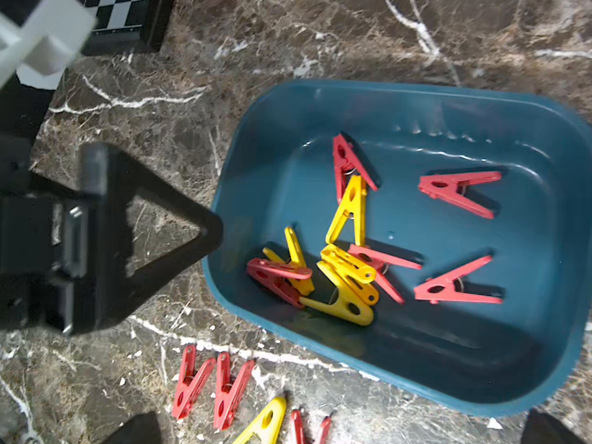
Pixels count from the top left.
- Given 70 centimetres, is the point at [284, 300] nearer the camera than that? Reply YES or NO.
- YES
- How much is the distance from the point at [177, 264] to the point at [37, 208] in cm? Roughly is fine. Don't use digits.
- Six centimetres
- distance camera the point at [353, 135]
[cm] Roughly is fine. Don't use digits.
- Thirty-one centimetres
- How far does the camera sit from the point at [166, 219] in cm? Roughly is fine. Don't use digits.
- Forty centimetres
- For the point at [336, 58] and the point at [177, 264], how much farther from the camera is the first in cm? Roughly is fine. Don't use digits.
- Sixteen centimetres
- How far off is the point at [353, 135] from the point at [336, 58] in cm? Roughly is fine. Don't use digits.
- Eight centimetres
